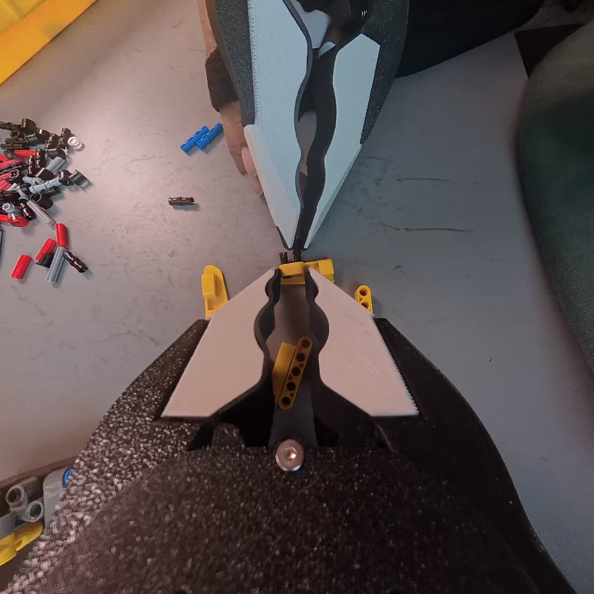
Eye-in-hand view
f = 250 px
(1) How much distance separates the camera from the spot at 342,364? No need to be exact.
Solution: 8 centimetres
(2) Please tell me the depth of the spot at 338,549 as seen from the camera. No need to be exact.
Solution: 4 centimetres
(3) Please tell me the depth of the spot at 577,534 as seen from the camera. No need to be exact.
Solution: 12 centimetres
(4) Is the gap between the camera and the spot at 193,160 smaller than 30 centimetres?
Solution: yes
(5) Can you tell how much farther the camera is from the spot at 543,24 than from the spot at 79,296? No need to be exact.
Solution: 4 centimetres
